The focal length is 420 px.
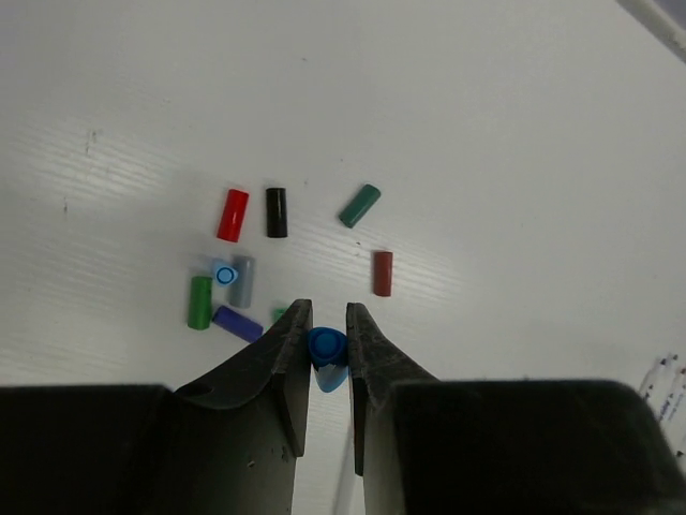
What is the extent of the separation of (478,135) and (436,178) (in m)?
0.05

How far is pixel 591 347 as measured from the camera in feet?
1.26

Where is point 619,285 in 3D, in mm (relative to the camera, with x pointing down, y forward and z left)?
(21, 388, -255)

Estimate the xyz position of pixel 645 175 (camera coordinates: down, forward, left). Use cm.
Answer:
(-8.1, 38.3, -27.7)

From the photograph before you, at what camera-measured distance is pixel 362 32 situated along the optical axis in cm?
26.6

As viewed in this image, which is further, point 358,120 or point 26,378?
point 358,120

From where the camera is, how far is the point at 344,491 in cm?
30.2

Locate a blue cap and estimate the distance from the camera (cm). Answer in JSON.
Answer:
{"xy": [327, 346], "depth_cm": 12.3}

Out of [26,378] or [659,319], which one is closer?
[26,378]

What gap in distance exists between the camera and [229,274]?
22.8cm

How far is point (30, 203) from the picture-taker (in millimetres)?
212

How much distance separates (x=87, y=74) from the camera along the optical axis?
8.43 inches

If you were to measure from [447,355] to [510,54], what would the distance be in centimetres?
23.2

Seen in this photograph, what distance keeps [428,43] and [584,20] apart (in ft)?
0.50

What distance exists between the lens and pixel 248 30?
0.24m

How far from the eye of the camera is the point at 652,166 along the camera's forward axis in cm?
38.6

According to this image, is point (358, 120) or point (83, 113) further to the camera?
point (358, 120)

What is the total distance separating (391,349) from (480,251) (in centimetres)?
24.4
